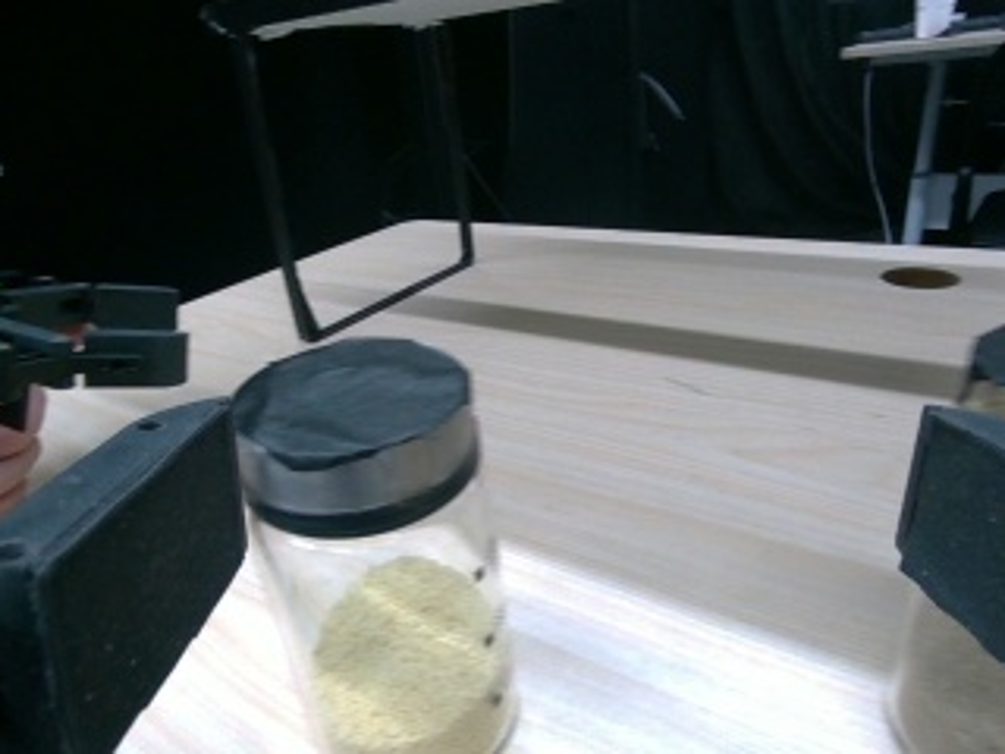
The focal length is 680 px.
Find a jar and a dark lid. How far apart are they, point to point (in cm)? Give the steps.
Jar: pixel (375, 541), depth ≈ 14.0 cm
Dark lid: pixel (356, 413), depth ≈ 14.4 cm
Gap across the image ≈ 2.7 cm
Depth gap = 14.4 - 14.0 = 0.4 cm
Distance = sqrt(gap across the image^2 + depth gap^2) = sqrt(2.7^2 + 0.4^2) = 2.7 cm
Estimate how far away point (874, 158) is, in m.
2.026
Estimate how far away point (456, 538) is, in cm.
15.2
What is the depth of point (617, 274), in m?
0.558
